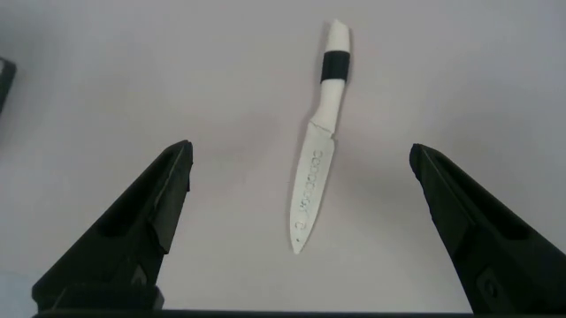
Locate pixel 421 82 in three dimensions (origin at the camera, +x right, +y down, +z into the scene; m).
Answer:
(0.118, -0.065, 0.245)

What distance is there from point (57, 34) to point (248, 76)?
19.9cm

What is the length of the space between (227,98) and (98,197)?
146 mm

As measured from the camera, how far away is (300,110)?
25.2cm

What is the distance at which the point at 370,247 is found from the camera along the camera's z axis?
23.3 centimetres

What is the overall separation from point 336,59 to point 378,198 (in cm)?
12.1

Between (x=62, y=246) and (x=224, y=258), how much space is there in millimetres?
148

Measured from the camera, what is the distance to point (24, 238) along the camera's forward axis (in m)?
0.259

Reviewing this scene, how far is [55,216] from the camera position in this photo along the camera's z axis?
0.851ft

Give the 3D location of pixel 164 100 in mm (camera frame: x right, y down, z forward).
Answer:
(-107, -54, 264)

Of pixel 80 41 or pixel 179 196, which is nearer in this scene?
pixel 179 196

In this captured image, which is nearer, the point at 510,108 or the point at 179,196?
the point at 179,196

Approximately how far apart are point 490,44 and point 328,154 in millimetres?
166

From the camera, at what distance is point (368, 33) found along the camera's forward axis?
255 millimetres

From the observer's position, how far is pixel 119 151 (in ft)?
0.859

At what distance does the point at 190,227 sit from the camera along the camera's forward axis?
248mm

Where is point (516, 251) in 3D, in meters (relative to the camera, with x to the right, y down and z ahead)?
(0.059, 0.023, 0.072)

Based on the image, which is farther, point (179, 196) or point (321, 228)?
point (321, 228)

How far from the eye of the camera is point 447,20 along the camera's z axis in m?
0.249

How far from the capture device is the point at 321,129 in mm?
247
